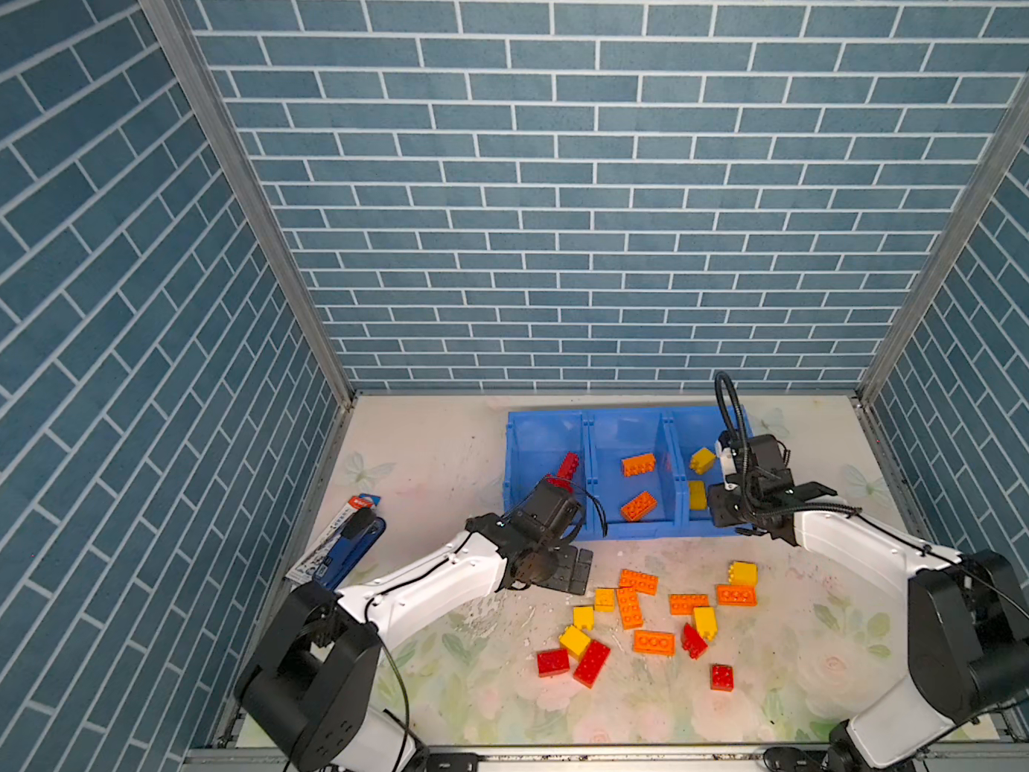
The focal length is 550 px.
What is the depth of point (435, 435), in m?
1.177
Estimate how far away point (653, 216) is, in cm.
95.7
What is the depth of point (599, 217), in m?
0.957
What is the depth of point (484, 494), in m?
1.071
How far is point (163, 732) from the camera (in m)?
0.736
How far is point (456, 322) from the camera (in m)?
1.134
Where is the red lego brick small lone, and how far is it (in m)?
(721, 677), 0.836 m
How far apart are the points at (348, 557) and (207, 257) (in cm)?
52.3
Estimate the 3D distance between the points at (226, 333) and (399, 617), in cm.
64.6
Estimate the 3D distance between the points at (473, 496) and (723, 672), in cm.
54.3
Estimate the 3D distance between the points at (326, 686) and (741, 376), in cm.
104.9
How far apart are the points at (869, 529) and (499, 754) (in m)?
0.596
